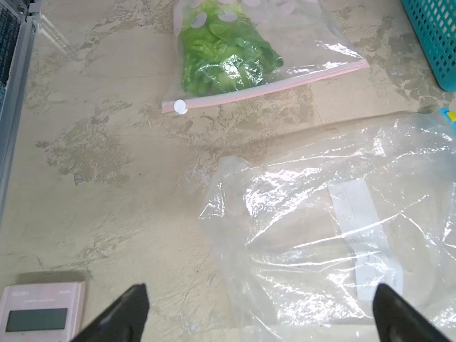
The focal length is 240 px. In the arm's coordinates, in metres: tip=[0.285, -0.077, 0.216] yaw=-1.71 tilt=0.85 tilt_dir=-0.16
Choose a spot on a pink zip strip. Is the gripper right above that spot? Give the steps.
Pink zip strip: pixel (204, 101)
Spot straight below the gripper: (257, 272)
Error right in the picture ≈ -0.064 m
Error up in the picture ≈ 0.176 m
Picture right, in the arm's axes = (cos(yaw), sin(yaw)) = (cos(-1.71), sin(-1.71)) = (-0.139, -0.990)
Picture up, in the arm's axes = (-sin(yaw), cos(yaw)) = (0.990, -0.139)
Move = error right · picture right + error up · picture up = -0.064 · (-0.139, -0.990) + 0.176 · (0.990, -0.139) = (0.183, 0.039) m
Goal = tip + move = (0.285, -0.077) + (0.183, 0.039) = (0.468, -0.038) m
Distance to move = √(0.183² + 0.039²) = 0.187 m
Lined up (within 0.02 m)? 0.187 ≥ 0.02, so no
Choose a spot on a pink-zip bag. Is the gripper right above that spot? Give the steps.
Pink-zip bag: pixel (261, 41)
Spot straight below the gripper: (257, 272)
Error right in the picture ≈ 0.003 m
Error up in the picture ≈ 0.243 m
Picture right, in the arm's axes = (cos(yaw), sin(yaw)) = (cos(-1.71), sin(-1.71)) = (-0.139, -0.990)
Picture up, in the arm's axes = (-sin(yaw), cos(yaw)) = (0.990, -0.139)
Move = error right · picture right + error up · picture up = 0.003 · (-0.139, -0.990) + 0.243 · (0.990, -0.139) = (0.240, -0.037) m
Goal = tip + move = (0.285, -0.077) + (0.240, -0.037) = (0.525, -0.114) m
Distance to move = √(0.240² + (-0.037)²) = 0.243 m
Lined up (within 0.02 m)? 0.243 ≥ 0.02, so no
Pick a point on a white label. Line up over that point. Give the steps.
White label: pixel (377, 268)
Spot straight below the gripper: (257, 272)
Error right in the picture ≈ 0.142 m
Error up in the picture ≈ 0.004 m
Picture right, in the arm's axes = (cos(yaw), sin(yaw)) = (cos(-1.71), sin(-1.71)) = (-0.139, -0.990)
Picture up, in the arm's axes = (-sin(yaw), cos(yaw)) = (0.990, -0.139)
Move = error right · picture right + error up · picture up = 0.142 · (-0.139, -0.990) + 0.004 · (0.990, -0.139) = (-0.016, -0.141) m
Goal = tip + move = (0.285, -0.077) + (-0.016, -0.141) = (0.269, -0.218) m
Distance to move = √((-0.016)² + (-0.141)²) = 0.142 m
Lined up already (within 0.02 m)? 0.142 ≥ 0.02, so no
